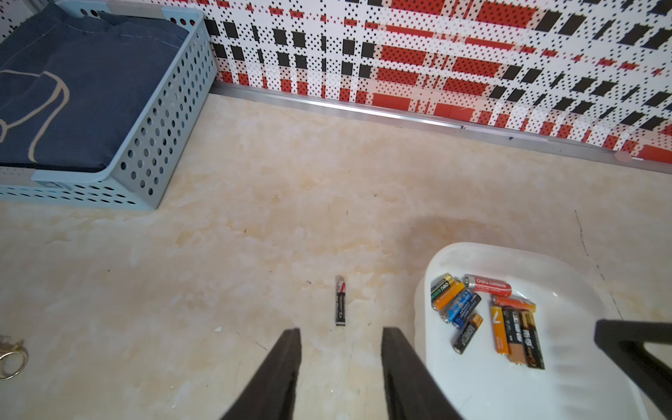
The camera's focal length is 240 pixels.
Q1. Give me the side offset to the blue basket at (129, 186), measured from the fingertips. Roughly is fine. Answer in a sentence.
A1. The lateral offset of the blue basket from the gripper fingertips is 224 mm left.

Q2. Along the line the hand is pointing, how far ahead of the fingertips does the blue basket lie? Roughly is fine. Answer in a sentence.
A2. To be level with the blue basket, the gripper must still advance 172 mm.

